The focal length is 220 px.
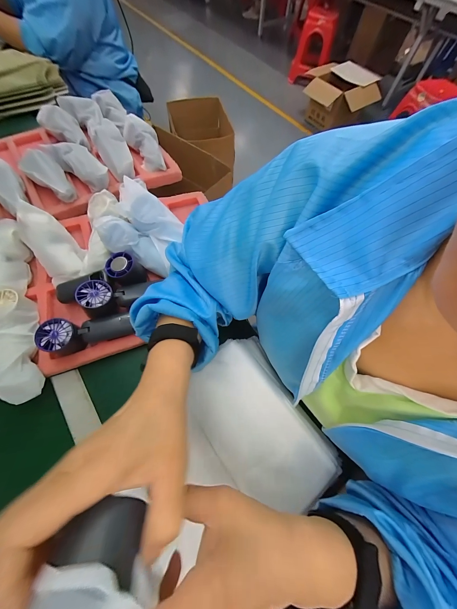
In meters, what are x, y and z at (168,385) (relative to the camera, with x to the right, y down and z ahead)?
(-0.052, 0.070, 0.190)

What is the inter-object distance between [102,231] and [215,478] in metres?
0.436

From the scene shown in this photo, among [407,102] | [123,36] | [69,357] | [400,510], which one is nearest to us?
[400,510]

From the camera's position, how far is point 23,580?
0.112 meters

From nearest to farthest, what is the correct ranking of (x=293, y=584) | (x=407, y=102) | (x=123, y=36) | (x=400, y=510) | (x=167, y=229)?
(x=293, y=584)
(x=400, y=510)
(x=167, y=229)
(x=123, y=36)
(x=407, y=102)

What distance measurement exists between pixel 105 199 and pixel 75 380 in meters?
0.349

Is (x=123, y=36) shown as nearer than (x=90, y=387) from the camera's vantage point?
No

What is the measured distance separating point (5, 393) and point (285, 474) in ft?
1.311

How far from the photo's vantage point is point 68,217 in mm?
490

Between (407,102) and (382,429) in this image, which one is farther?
(407,102)

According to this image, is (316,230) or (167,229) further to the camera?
(167,229)

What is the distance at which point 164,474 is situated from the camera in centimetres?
14.6

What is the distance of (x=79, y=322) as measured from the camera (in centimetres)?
40.9

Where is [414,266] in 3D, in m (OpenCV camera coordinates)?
(0.118, -0.024, 0.140)

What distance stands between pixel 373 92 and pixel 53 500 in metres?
2.738

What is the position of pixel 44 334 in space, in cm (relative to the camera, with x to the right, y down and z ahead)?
(-28.4, 4.7, 34.1)

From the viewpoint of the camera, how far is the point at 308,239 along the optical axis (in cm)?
17.5

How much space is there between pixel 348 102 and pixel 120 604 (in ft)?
8.394

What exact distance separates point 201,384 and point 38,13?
1234 mm

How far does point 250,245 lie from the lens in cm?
23.4

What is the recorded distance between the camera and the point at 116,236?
1.309 ft

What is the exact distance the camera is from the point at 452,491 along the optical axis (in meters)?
0.178

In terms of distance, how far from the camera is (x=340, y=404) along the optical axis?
0.792 feet
